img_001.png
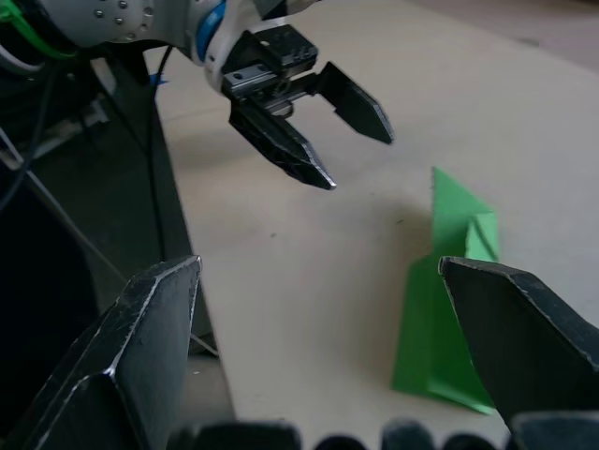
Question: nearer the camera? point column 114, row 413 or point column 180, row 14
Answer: point column 114, row 413

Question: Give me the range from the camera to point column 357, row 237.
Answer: ~26.7 cm

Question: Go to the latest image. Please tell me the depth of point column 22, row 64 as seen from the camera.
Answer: ~24.7 cm

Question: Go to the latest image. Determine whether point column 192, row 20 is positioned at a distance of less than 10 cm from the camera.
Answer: no

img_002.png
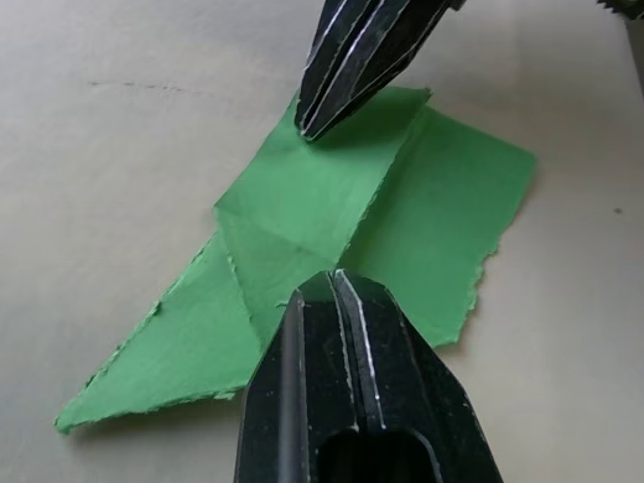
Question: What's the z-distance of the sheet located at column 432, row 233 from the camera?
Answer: ~14.7 cm

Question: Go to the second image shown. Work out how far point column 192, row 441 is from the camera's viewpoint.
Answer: ~10.1 cm

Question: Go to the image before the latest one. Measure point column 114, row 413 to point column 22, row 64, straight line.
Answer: ~28.1 cm

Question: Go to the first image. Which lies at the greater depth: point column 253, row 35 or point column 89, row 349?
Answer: point column 253, row 35

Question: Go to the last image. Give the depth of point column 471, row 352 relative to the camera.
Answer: ~13.1 cm

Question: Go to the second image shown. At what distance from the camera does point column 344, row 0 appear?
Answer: ~14.4 cm

